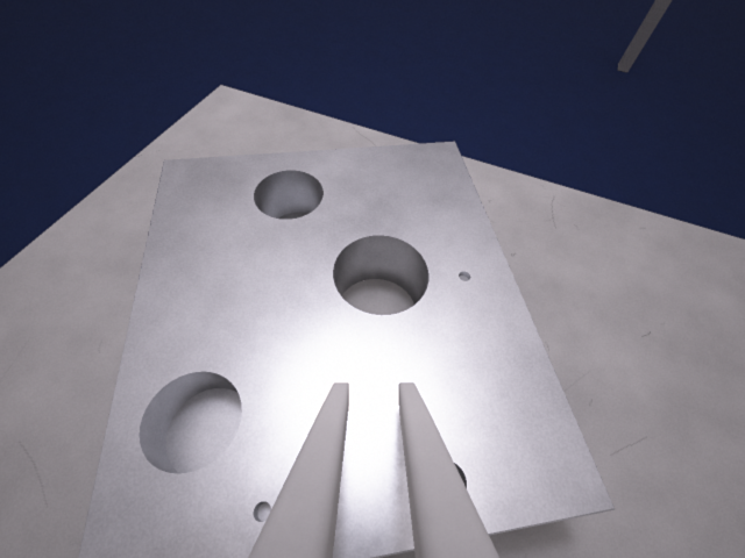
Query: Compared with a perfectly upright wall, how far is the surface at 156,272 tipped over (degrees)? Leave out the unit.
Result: 90
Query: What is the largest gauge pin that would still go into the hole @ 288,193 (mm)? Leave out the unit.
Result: 36
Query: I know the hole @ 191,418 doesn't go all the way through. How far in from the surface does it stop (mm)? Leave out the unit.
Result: 21
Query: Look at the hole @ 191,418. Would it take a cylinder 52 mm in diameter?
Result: no
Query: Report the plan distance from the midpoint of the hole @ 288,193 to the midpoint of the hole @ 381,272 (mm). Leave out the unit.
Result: 67
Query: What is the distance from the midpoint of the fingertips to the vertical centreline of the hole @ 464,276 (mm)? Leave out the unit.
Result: 71
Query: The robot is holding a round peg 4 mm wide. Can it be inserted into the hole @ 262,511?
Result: yes
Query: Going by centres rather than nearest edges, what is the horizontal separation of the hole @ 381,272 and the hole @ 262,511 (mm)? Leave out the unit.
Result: 99
